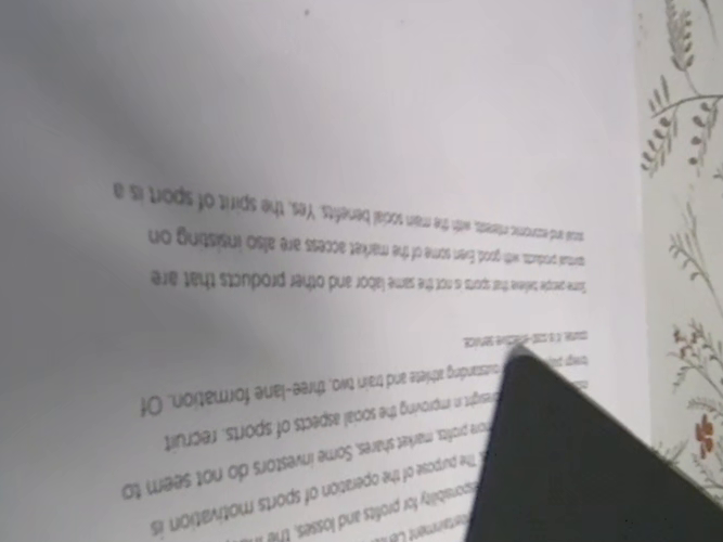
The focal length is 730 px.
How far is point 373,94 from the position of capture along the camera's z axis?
0.530 ft

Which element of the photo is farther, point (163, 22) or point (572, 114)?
point (572, 114)

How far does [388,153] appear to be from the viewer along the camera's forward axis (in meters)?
0.163

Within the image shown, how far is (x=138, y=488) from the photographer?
11.2 cm

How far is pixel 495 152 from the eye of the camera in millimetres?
191

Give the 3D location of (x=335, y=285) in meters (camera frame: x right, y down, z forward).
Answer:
(-0.006, 0.003, 0.148)

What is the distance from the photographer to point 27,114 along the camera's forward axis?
0.107 m

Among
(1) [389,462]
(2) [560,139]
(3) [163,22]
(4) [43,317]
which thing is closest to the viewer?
(4) [43,317]

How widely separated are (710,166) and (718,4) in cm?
5.6

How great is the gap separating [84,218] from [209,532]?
0.175 feet

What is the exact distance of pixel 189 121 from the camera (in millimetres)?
127

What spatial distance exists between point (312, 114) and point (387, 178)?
0.023 meters

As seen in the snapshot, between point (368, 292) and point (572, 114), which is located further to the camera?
point (572, 114)

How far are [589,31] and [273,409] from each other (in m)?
0.150

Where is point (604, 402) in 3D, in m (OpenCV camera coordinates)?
(0.069, 0.037, 0.219)

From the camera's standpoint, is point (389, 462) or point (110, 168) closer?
point (110, 168)

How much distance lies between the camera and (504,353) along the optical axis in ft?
0.611

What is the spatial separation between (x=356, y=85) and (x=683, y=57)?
158 mm

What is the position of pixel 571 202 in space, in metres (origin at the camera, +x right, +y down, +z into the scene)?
(0.056, -0.016, 0.214)

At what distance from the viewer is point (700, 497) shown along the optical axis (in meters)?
0.251

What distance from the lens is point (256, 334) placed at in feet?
0.434

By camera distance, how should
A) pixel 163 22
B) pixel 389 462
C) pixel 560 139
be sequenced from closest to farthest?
pixel 163 22 → pixel 389 462 → pixel 560 139
